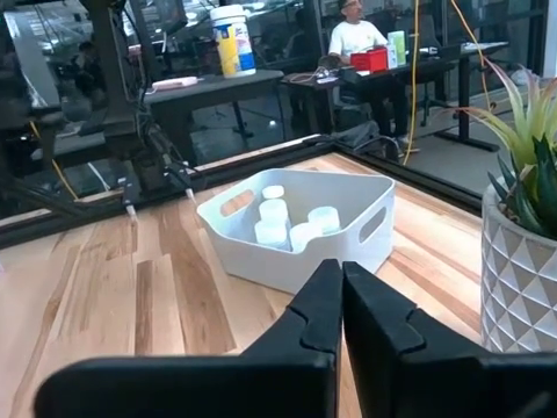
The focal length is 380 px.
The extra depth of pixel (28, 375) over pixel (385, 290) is 11.3 in.
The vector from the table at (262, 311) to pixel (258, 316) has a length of 0.3 in.
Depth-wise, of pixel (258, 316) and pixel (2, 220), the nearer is pixel (258, 316).
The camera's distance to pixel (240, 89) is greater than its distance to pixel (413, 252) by 36.6 in.
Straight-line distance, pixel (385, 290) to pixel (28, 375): 16.1 in.
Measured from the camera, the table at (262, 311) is 14.8 in away.
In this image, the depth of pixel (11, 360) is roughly 15.5 in.
